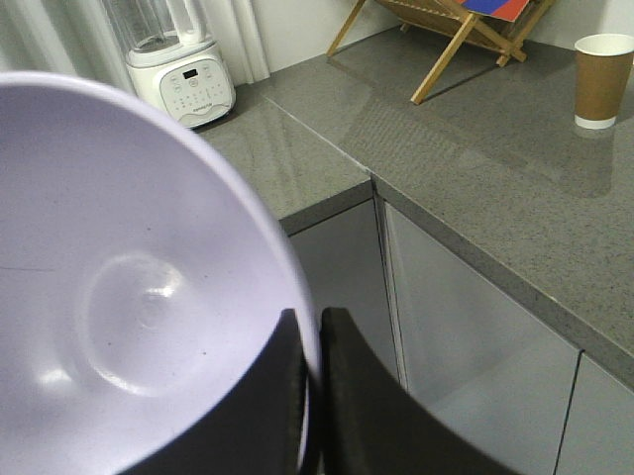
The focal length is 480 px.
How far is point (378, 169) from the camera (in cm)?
83.1
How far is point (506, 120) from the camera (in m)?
0.885
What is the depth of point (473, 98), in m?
0.976
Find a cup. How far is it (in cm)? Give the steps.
Pixel: (606, 53)
Endpoints: (604, 34), (604, 128)
Span in the image = 128 - 34 = 94 px
Real span ≈ 14.9 cm
Depth = focal length * real span / span in the image = 480 * 14.9 / 94 = 76.1 cm
